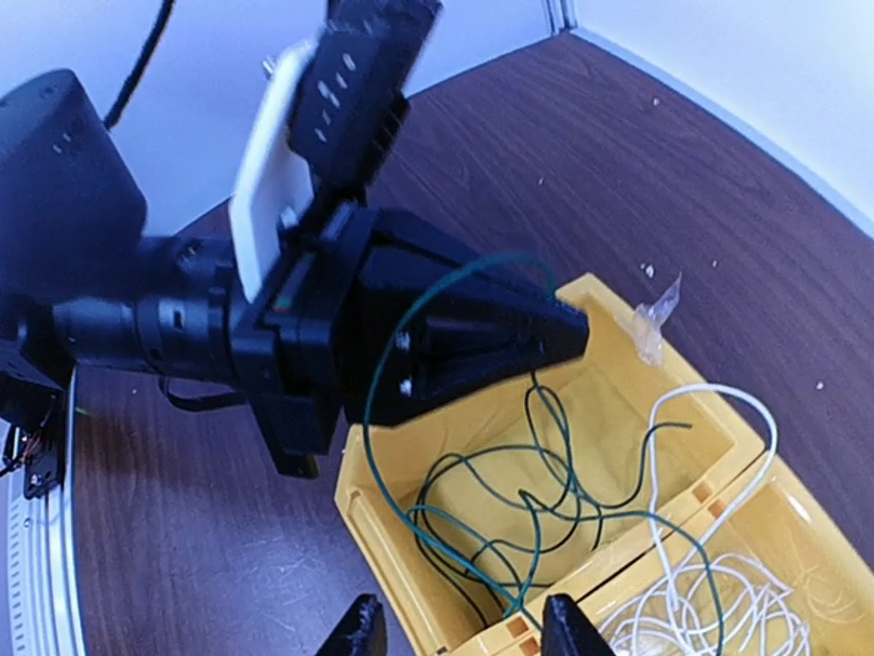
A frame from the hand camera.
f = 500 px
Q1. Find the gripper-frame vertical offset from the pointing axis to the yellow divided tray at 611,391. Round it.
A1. 0.05 m down.

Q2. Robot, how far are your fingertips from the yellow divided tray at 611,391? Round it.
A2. Roughly 0.22 m.

